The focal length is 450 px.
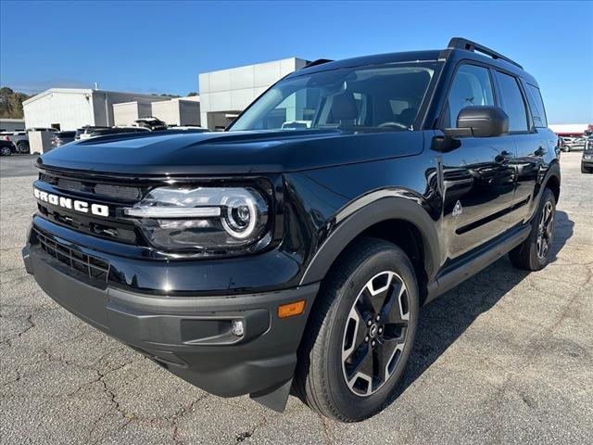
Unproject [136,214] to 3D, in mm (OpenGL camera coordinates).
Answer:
(-603, 30, -1681)

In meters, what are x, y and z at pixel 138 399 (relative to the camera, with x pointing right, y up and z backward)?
(-0.82, -0.92, -2.31)

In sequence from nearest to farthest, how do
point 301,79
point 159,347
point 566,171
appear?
1. point 159,347
2. point 301,79
3. point 566,171

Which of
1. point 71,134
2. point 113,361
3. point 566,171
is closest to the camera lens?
point 113,361

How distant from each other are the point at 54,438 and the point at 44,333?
120cm

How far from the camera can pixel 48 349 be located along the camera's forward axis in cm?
279

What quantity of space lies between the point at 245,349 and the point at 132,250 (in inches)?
22.7

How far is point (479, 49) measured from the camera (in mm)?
3508

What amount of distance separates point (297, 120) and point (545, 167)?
2549mm

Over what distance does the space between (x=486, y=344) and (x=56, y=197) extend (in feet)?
8.95

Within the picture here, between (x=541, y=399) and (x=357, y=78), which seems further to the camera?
(x=357, y=78)

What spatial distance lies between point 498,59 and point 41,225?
374 centimetres

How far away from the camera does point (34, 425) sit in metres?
2.09

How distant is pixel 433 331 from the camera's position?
3.16 metres

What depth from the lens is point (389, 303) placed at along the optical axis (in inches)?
88.2

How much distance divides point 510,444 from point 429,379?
0.58 m

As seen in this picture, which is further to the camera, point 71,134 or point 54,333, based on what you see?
point 71,134

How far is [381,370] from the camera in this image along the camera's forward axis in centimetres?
225

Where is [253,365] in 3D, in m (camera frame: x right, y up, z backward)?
(-0.17, -0.55, -1.71)

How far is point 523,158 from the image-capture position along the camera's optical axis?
3596 millimetres

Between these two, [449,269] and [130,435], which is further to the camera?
[449,269]

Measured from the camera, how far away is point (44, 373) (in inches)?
99.7

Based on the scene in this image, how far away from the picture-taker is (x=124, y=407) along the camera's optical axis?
2.24m
